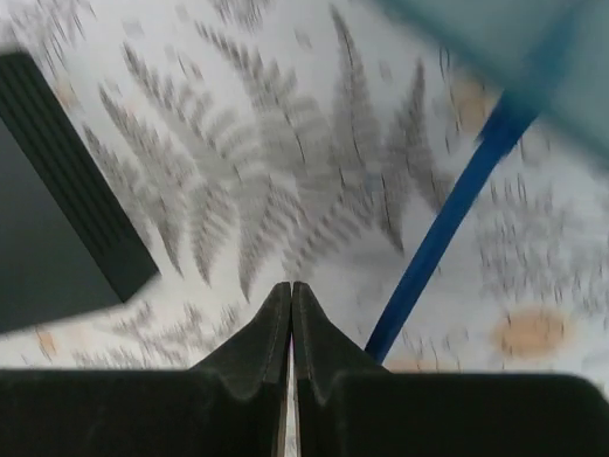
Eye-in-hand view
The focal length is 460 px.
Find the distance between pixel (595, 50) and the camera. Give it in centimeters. 11.4 centimeters or so.
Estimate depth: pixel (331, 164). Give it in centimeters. 14.9 centimeters.
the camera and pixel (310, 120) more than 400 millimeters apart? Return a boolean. false
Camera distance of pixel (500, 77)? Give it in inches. Estimated at 4.8 inches.
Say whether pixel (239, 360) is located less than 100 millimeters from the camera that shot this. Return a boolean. true
